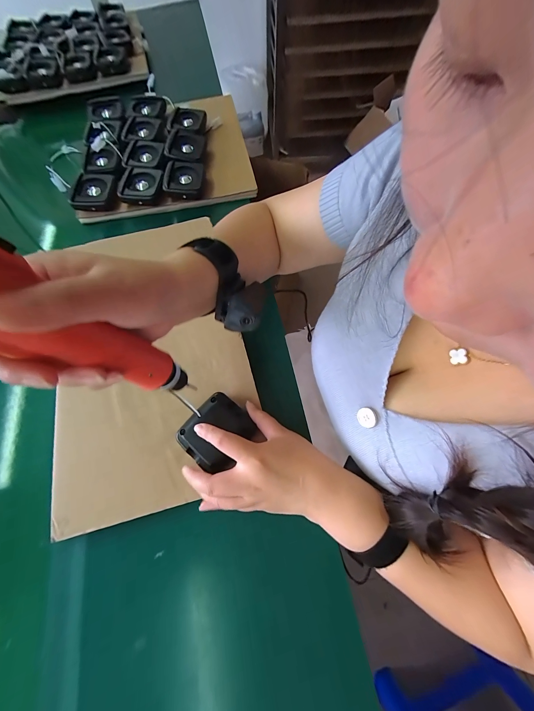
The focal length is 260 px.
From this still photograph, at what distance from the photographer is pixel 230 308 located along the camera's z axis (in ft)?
0.725

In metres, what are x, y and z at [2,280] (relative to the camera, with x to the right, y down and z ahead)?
(-0.109, -0.031, 0.101)

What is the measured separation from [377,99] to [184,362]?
4.562ft

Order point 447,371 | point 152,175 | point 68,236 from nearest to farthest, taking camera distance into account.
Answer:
point 447,371
point 152,175
point 68,236

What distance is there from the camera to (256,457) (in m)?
0.241

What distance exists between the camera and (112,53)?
0.553 metres

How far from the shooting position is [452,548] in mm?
213

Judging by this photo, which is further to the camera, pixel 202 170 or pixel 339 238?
pixel 202 170

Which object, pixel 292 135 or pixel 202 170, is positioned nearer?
pixel 202 170

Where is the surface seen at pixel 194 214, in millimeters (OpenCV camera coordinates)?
(-131, -253, 446)

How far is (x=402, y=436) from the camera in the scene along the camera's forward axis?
212mm

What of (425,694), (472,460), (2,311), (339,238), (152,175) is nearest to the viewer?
(2,311)

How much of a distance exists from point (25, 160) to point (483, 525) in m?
1.410

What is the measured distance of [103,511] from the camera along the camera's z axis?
0.264m

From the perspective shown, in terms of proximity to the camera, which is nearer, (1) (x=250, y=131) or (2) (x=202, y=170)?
(2) (x=202, y=170)

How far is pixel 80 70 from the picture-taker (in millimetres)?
544

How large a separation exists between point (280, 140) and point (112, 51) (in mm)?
948

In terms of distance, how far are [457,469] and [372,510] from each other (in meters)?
0.087

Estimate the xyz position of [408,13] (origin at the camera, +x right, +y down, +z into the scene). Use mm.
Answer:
(620, -1510, 1102)

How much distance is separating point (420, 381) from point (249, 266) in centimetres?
23.3

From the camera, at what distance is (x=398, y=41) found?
1.131m

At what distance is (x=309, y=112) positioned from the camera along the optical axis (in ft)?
3.974

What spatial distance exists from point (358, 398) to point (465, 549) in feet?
0.453
